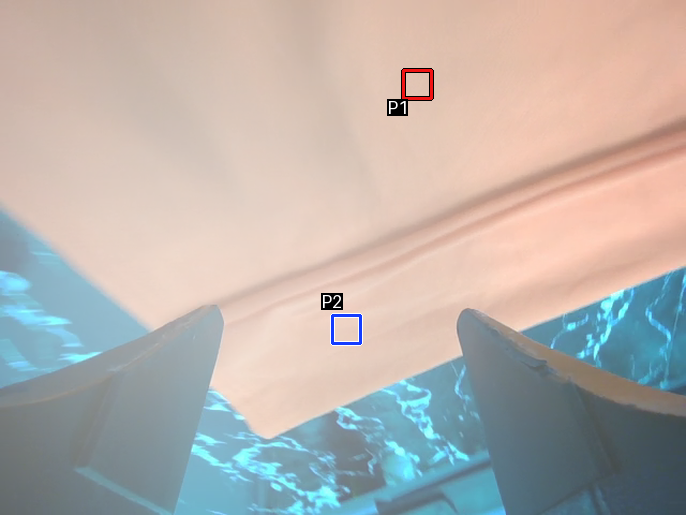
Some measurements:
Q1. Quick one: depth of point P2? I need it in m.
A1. 0.246

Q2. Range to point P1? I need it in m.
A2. 0.169

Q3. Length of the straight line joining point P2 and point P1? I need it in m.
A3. 0.139

